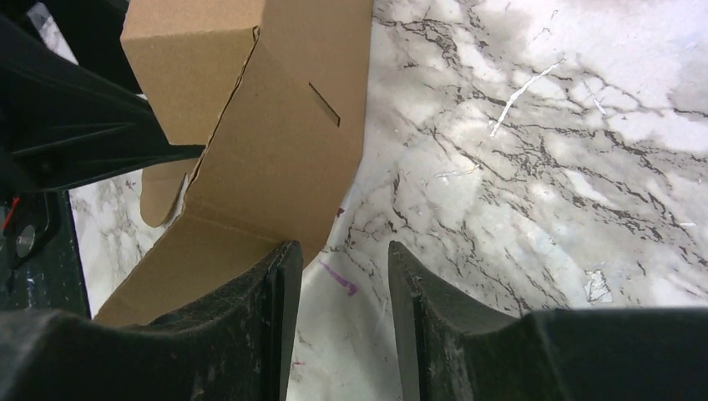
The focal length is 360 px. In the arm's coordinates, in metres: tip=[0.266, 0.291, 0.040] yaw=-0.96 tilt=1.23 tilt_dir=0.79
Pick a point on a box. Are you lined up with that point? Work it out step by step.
Box: pixel (249, 66)
Spot straight below the gripper: (371, 258)
Gap right in the picture ~ 0.005 m, after correcting for the viewing angle (in raw pixels, the point is left of the landing spot)
Gap up in the picture ~ 0.042 m
Picture right, in the arm's axes = (cos(yaw), sin(yaw)) = (cos(-0.96), sin(-0.96)) = (0.574, -0.819)
Picture up, in the arm's axes = (-sin(yaw), cos(yaw)) = (0.819, 0.574)
Move = gap right * picture right + gap up * picture up = 0.005 * (0.574, -0.819) + 0.042 * (0.819, 0.574) = (0.037, 0.020) m
Goal = tip + move = (0.266, 0.291) + (0.037, 0.020) = (0.303, 0.311) m
Distance to move = sqrt(0.037**2 + 0.020**2) = 0.042 m
Lined up (within 0.02 m)? 0.042 >= 0.02, so no
